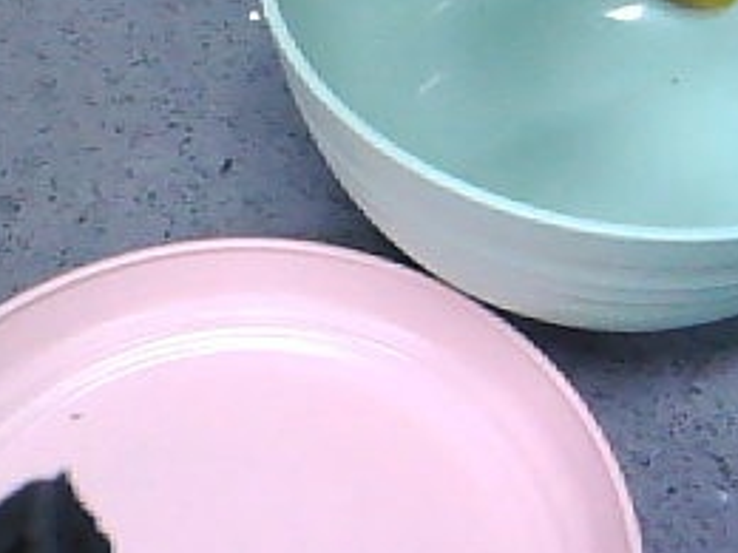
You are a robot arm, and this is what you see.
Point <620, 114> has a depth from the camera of 440 millimetres.
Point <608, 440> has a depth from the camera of 378 millimetres.
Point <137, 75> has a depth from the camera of 463 millimetres.
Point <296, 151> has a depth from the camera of 443 millimetres.
